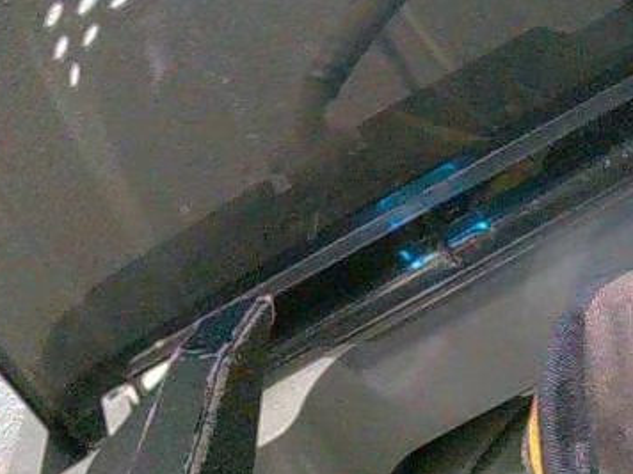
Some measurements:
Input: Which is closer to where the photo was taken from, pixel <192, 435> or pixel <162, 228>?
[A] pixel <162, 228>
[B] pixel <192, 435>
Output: B
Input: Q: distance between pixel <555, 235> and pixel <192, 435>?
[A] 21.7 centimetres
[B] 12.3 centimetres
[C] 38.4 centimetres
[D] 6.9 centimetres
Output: A
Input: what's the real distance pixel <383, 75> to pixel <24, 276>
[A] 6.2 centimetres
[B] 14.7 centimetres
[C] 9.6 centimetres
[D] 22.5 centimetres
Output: B
